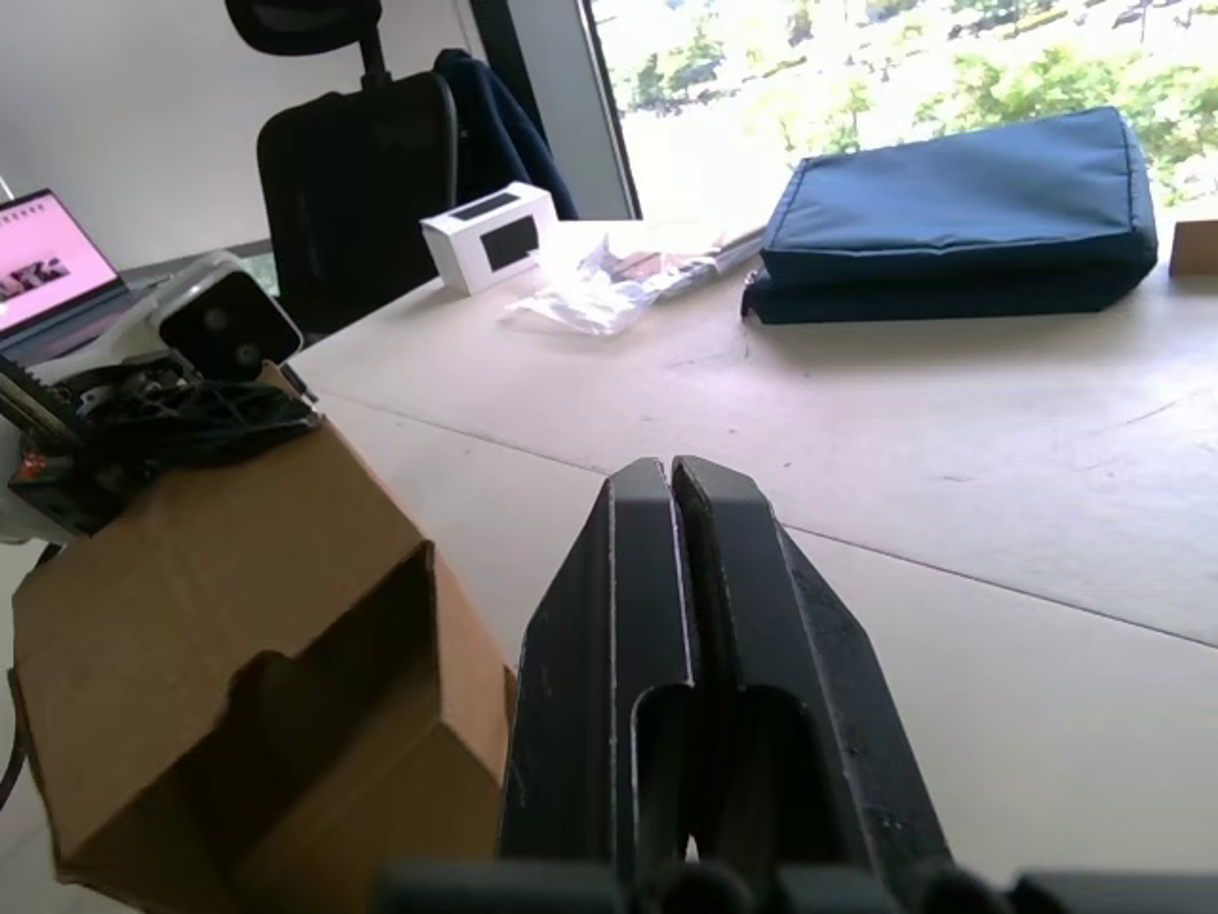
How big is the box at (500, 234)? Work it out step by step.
Real size ≈ 13.2 cm
Opposite edges: (434, 262), (554, 213)
Apparent size = sqrt((554 - 434)^2 + (262 - 213)^2) = 130 px
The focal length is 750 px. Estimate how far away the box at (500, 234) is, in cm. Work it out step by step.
Depth = focal length * real size / apparent size = 750 * 13.2 / 130 = 76.2 cm
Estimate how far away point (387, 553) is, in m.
0.18
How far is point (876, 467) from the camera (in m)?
0.35
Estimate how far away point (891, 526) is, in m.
0.32
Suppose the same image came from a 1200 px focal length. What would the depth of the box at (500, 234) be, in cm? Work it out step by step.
Depth = focal length * real size / apparent size = 1200 * 13.2 / 130 = 121.8 cm
